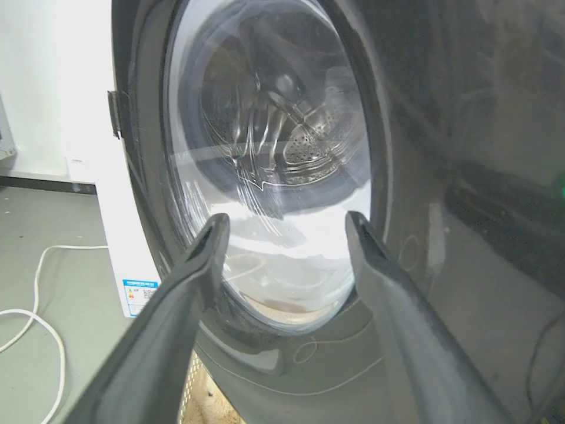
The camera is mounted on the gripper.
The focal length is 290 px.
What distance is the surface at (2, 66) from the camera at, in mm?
860
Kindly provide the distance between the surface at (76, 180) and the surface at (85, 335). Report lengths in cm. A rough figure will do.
67
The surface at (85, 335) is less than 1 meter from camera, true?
Yes.
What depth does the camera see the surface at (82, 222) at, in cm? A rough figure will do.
95
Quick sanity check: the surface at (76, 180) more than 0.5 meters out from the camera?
Yes.
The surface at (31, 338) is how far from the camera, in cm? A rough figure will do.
60
